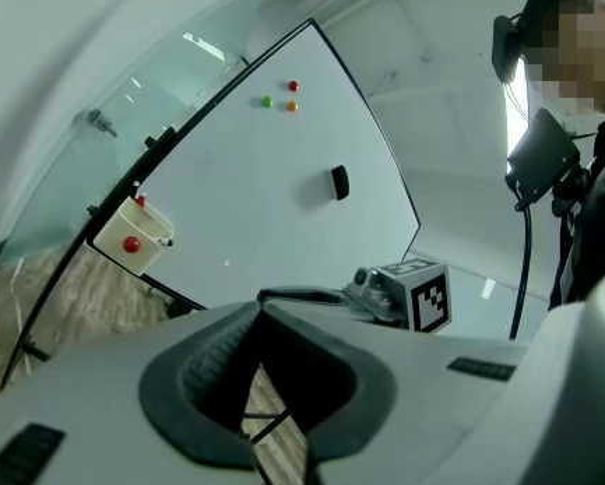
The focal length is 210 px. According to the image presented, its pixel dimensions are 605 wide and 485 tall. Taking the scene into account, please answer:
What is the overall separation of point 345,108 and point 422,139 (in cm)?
272.5

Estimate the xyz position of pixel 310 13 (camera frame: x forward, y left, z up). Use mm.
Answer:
(1544, -239, 2519)

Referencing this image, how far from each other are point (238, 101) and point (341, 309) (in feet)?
1.603

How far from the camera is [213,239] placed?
0.504m

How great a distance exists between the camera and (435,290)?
0.199m

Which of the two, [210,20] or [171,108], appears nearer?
[210,20]

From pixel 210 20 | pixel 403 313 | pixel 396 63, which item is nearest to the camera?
pixel 403 313

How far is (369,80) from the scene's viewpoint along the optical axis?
2210mm

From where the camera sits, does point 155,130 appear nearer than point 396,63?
Yes

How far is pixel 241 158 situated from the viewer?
18.64 inches

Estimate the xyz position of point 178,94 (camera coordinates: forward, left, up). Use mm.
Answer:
(1100, 873, 1052)

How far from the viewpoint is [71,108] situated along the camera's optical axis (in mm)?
418

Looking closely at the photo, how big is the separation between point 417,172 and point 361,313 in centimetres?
388.6

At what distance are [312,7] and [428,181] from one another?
3.015 meters

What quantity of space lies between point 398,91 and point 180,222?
9.319 ft

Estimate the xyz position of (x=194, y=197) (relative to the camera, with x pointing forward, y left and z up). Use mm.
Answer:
(441, 249, 99)

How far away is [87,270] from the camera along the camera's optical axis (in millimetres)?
1153

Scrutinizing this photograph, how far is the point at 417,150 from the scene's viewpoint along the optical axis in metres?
2.870

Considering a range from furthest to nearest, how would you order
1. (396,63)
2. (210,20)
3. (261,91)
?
1. (396,63)
2. (210,20)
3. (261,91)

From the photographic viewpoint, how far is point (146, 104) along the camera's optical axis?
872mm

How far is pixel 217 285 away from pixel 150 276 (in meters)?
0.180

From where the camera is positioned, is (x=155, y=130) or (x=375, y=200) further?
(x=155, y=130)

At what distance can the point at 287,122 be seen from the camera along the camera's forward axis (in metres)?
0.512
